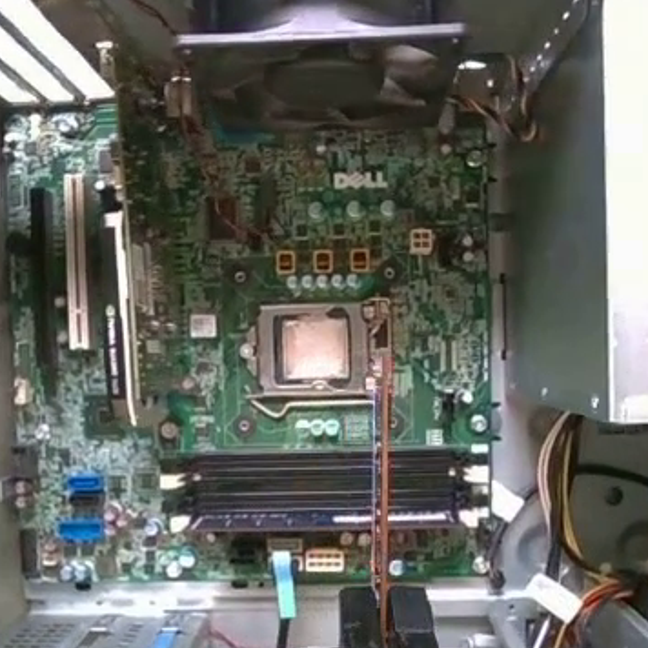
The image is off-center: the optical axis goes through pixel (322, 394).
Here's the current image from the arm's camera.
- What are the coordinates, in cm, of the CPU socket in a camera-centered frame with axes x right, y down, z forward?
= (-0.6, -2.4, 35.8)
